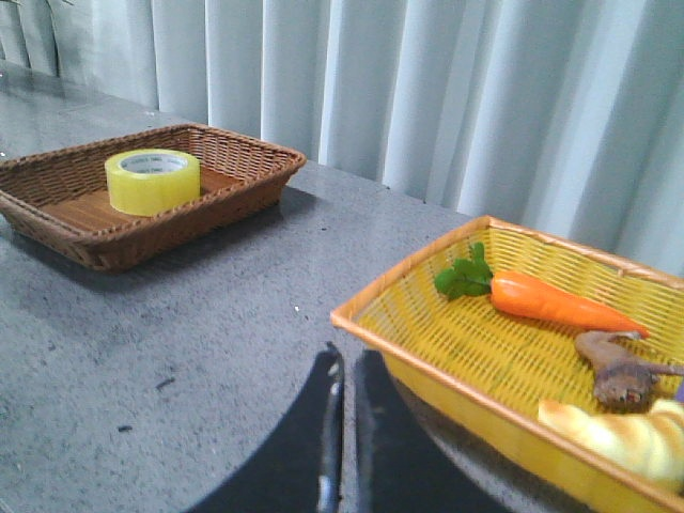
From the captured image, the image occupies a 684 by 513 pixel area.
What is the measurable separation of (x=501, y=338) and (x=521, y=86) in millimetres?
361

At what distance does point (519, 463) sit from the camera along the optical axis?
0.356m

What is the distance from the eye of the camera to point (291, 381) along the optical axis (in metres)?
0.423

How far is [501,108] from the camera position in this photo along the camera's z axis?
0.700 metres

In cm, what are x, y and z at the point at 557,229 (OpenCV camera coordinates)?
(29.1, -2.2, 72.5)

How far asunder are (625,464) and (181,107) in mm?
960

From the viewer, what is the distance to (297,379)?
425 mm

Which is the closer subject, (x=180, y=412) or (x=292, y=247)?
(x=180, y=412)

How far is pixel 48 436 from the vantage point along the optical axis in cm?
35.6

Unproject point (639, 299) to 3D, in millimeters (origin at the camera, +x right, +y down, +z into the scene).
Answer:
(277, 51, 499)

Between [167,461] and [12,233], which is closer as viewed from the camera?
[167,461]

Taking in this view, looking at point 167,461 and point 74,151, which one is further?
point 74,151

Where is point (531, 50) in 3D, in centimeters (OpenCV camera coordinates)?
(23.2, -24.4, 66.1)

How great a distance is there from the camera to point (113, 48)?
1.094 meters

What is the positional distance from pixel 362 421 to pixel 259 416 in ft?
1.065

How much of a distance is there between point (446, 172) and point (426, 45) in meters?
0.185

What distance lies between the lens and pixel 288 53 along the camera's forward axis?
0.849 metres

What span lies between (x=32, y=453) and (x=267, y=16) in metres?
0.691

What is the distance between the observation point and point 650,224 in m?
0.667

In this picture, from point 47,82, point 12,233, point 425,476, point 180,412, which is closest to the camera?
point 425,476

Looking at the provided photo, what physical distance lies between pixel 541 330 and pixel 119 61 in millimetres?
1005

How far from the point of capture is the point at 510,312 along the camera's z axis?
20.19 inches

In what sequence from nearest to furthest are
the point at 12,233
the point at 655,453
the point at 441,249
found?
the point at 655,453
the point at 441,249
the point at 12,233
